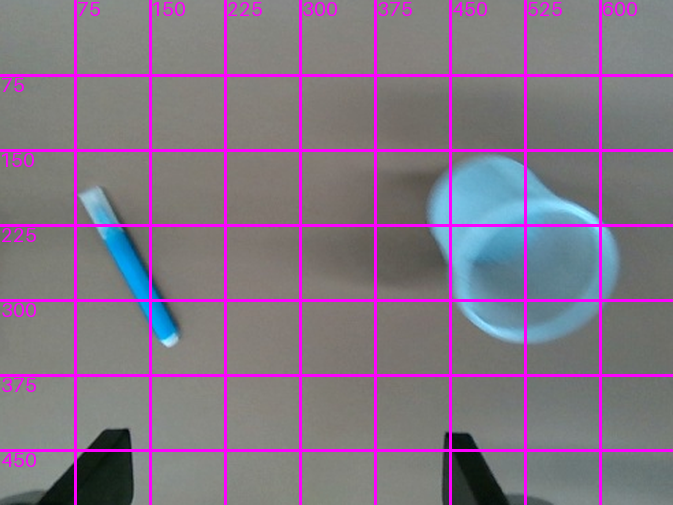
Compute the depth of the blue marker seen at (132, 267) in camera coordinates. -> 15.1 inches
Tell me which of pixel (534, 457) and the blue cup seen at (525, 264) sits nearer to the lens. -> the blue cup seen at (525, 264)
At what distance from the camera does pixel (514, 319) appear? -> 13.0 inches
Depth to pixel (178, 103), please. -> 13.5 inches
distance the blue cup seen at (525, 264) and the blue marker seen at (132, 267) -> 11.2 inches
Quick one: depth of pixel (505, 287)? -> 14.4 inches
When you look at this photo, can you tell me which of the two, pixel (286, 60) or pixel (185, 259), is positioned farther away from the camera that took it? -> pixel (185, 259)
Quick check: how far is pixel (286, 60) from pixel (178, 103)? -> 3.0 inches
